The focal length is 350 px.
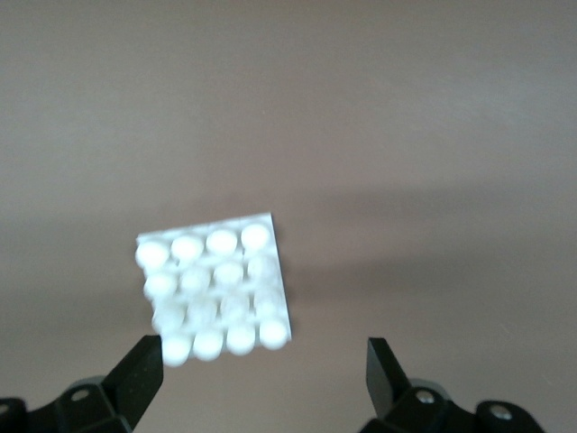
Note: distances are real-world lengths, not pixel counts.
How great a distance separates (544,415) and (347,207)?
325mm

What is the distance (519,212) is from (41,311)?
481mm

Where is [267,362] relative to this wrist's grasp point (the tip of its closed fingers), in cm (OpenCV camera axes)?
(-1.3, 8.9, 19.5)

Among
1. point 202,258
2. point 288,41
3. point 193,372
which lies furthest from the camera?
point 193,372

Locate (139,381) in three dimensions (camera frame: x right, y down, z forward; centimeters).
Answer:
(-5.6, 6.0, 12.7)

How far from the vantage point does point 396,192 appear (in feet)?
1.102

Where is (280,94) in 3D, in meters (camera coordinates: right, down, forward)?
(-0.009, -0.112, 0.316)

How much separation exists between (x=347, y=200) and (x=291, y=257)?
0.077 metres

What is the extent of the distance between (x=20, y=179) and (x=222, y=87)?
204mm

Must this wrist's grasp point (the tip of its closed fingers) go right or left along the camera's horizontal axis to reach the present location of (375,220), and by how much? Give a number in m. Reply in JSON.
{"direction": "right", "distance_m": 0.093}

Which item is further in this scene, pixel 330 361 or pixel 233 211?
pixel 330 361

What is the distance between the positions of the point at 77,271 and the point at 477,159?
401mm

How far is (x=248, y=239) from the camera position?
1.048 ft

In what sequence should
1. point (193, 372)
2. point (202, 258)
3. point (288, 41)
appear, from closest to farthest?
point (288, 41), point (202, 258), point (193, 372)

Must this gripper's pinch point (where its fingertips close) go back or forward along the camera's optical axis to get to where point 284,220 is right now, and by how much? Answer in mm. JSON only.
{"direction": "forward", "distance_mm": 172}

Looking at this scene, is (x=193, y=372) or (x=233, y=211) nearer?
(x=233, y=211)

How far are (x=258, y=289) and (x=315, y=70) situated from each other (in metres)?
0.211

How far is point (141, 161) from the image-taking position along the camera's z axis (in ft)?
1.049

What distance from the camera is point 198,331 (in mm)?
344

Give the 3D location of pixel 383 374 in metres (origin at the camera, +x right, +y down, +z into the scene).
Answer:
(0.032, 0.054, 0.120)

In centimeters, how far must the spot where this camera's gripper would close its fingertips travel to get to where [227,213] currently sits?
18.7

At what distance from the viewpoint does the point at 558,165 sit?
0.339m

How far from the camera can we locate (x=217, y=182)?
1.072 ft

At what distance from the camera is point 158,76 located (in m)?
0.308

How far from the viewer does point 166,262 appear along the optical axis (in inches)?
12.97

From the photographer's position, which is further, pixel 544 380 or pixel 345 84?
pixel 544 380

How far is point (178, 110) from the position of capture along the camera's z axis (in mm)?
314
